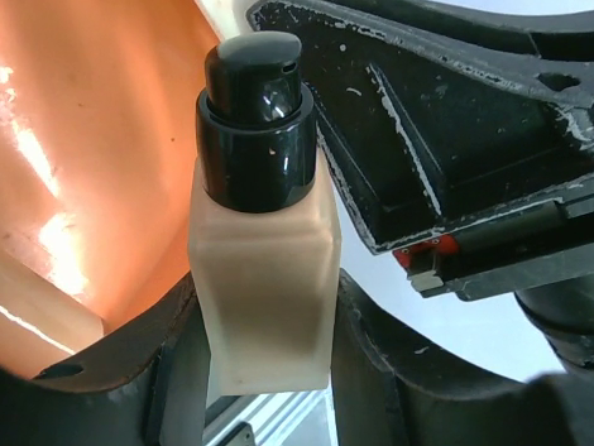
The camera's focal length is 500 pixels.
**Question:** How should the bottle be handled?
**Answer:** Grip it gently around its body and keep it upright so that nothing spills.

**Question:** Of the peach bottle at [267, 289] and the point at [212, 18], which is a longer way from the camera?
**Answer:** the point at [212, 18]

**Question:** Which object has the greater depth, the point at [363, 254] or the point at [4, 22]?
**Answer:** the point at [363, 254]

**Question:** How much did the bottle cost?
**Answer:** Can't tell from the photo.

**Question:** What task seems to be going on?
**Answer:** Gripping or moving a bottle.

